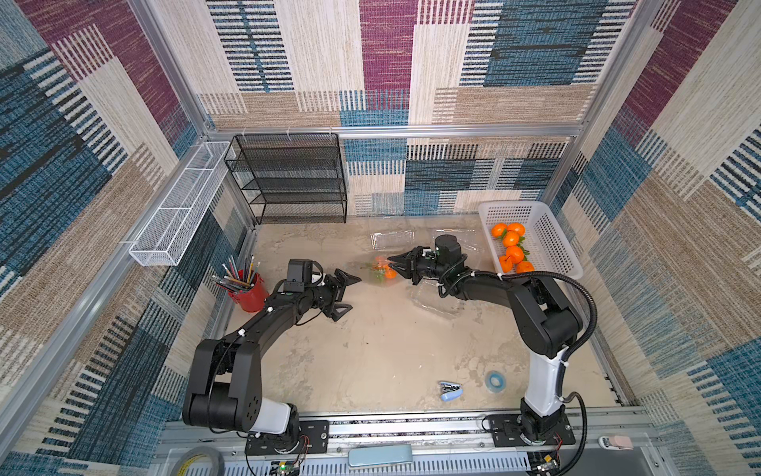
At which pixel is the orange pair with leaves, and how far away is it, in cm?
(500, 229), 110.9 cm
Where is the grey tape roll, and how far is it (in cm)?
(194, 452), 70.8 cm
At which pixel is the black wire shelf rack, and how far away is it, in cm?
(287, 179), 112.5 cm
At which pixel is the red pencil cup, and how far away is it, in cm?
(246, 285), 93.1 cm
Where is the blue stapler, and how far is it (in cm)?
(450, 391), 79.9 cm
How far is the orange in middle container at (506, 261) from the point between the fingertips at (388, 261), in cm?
41.8
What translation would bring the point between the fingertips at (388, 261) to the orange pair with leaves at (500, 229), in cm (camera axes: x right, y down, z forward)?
41.3, -10.8, 19.2
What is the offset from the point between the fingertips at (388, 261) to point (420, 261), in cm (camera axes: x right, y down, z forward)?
9.0, -0.3, -6.6
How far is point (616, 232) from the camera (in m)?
0.855
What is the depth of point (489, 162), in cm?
109.0
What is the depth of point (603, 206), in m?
0.906
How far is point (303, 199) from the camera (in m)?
1.182
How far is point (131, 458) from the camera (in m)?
0.668
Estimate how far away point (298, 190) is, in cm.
117.0
